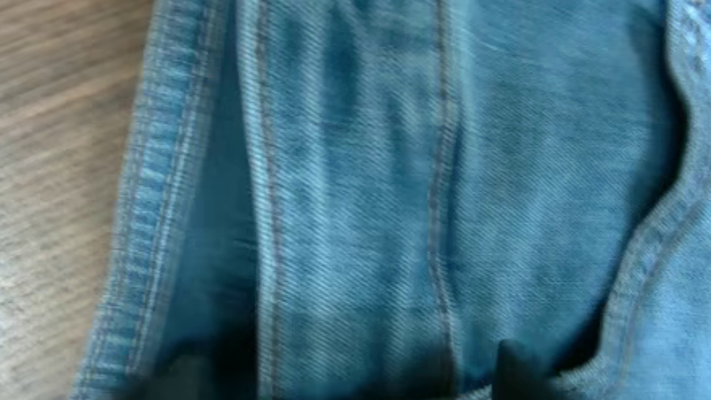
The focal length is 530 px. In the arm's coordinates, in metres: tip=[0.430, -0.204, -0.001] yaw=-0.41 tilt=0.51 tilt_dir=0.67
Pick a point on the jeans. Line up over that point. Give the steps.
Jeans: at (498, 129)
Going straight down, the gripper lands at: (339, 357)
Error right in the image ~ 0.035 m
Error up in the image ~ 0.045 m
Image right, in the arm's axes = (cos(yaw), sin(yaw)) = (cos(-0.41), sin(-0.41)) = (0.917, -0.399)
Image up, in the arm's axes = (-sin(yaw), cos(yaw)) = (0.399, 0.917)
Move = error right * image right + error up * image up = 0.035 * (0.917, -0.399) + 0.045 * (0.399, 0.917) = (0.050, 0.027) m
New position = tip + move = (0.430, -0.204) + (0.050, 0.027) = (0.480, -0.177) m
Distance to move = sqrt(0.050**2 + 0.027**2) = 0.057 m
Lined up already (within 0.02 m)? 0.057 >= 0.02, so no
